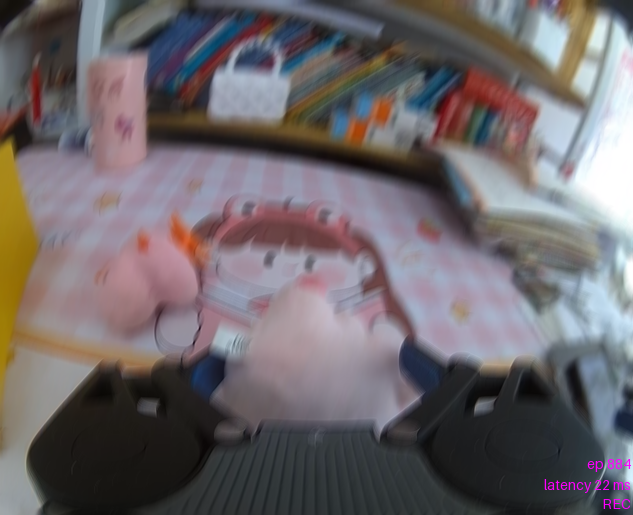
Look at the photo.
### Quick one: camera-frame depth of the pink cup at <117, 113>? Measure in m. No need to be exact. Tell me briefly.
About 0.27 m.

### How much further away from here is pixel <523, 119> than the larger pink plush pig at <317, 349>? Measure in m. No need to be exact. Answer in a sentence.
Pixel <523, 119> is farther by 0.34 m.

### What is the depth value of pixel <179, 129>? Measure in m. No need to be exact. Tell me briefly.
Depth: 0.41 m.

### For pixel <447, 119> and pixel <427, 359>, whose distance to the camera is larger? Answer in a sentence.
It's pixel <447, 119>.

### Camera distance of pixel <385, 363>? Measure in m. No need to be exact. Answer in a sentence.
I'd estimate 0.13 m.

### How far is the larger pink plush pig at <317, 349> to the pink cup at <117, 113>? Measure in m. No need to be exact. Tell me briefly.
~0.37 m

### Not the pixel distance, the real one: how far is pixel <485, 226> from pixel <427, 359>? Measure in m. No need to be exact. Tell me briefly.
Around 0.31 m, point to point.

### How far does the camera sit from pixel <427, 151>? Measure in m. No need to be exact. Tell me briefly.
Roughly 0.47 m from the viewpoint.

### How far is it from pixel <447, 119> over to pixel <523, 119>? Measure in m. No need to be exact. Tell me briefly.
Roughly 0.20 m in a straight line.

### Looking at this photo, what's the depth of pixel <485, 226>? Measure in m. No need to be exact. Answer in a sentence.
Its depth is about 0.34 m.

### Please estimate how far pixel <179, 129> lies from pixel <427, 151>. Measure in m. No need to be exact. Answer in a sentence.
It comes to 0.43 m.

